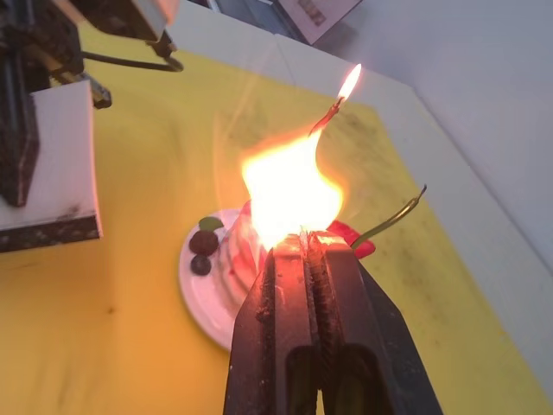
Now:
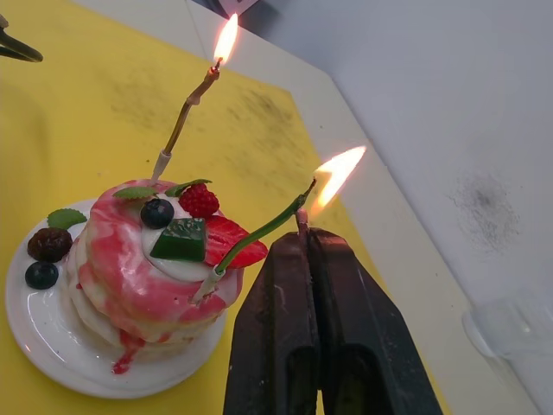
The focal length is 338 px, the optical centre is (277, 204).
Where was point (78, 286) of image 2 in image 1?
[230, 273]
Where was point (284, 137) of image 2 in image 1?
[371, 152]
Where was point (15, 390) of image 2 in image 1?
[190, 346]
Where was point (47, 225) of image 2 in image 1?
[199, 228]
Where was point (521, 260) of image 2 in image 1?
out of view
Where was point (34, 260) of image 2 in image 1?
[195, 254]
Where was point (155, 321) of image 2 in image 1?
hidden
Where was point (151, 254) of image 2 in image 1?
hidden
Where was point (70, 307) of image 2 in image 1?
[222, 289]
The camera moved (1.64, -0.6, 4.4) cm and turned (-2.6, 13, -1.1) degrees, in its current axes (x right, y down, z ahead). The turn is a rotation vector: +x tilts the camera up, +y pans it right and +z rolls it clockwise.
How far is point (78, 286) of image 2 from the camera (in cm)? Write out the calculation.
Match in image 1: (230, 273)
Lens distortion: small
Corrected for the turn = (230, 273) rotated by (2.6, -13, 1.1) degrees = (147, 259)
Disparity in x = 147 − 78 = 69 px
Pixels from centre = 147 − 277 = -130 px
Depth = (focal length × move right − pixels from centre × move ahead) ÷ disparity = (338 × 1.64 − (-130) × 4.4) ÷ 69 = (554.32 − (-572)) ÷ 69 = 1126.32 ÷ 69 = 16.3 cm
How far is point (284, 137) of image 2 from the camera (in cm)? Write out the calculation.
Match in image 1: (371, 152)
Lens distortion: small
Corrected for the turn = (371, 152) rotated by (2.6, -13, 1.1) degrees = (293, 139)
Disparity in x = 293 − 284 = 9 px, too small to triangulate
Depth by eye ≈ 46.6 cm
